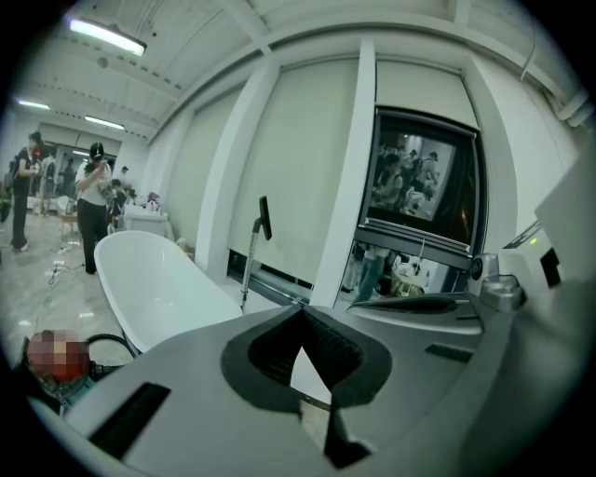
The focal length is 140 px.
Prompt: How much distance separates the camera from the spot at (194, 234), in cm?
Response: 135

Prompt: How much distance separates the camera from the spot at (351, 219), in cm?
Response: 51

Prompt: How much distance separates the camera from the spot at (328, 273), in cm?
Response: 54

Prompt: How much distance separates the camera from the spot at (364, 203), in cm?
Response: 73

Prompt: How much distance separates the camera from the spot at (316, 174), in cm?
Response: 77

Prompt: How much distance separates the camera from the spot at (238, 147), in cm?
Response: 92

